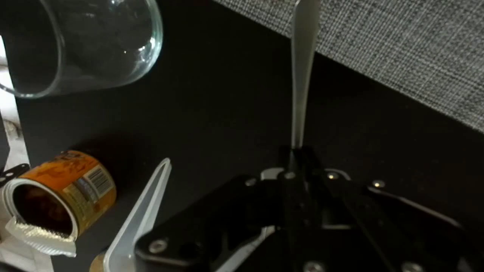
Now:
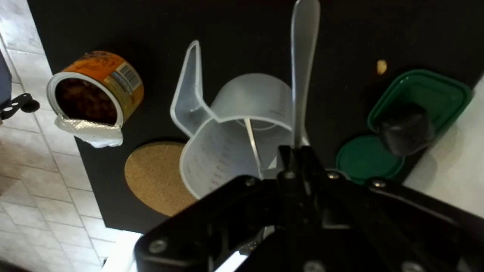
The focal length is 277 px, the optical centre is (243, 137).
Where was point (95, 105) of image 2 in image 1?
[58, 208]
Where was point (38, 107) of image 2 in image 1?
hidden
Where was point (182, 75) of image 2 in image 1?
[137, 205]
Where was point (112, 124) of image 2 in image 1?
[67, 235]
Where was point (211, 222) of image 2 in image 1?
on the gripper
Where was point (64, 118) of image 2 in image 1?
[18, 221]
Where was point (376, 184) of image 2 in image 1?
on the gripper
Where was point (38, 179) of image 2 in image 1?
hidden
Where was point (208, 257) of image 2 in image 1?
on the gripper
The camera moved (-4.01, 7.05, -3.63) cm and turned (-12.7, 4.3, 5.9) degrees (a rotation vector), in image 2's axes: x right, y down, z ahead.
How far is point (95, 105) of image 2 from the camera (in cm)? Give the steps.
In image 1: (58, 208)
Lens distortion: small
With the camera's turn undone = (58, 208) rotated by (12.7, -4.3, -5.9) degrees = (40, 167)
Shift in y = 167 - 105 = 62 px
Pixels from centre = 167 - 137 = 30 px
Depth = (focal length * move down - pixels from centre * move ahead) / shift = (277 * 7.05 - 30 * (-3.63)) / 62 = (1952.85 - (-108.9)) / 62 = 2061.75 / 62 = 33.3 cm
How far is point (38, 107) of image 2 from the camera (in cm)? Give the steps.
In image 1: hidden, so can't triangulate
Depth: about 61.0 cm
